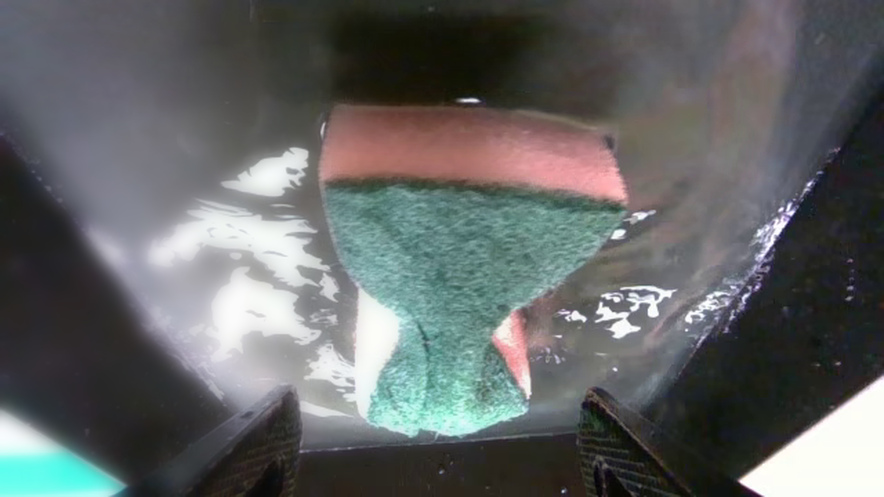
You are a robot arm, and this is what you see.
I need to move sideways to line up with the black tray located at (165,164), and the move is 57 millimetres left.
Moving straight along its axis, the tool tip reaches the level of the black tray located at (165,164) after 20 millimetres.
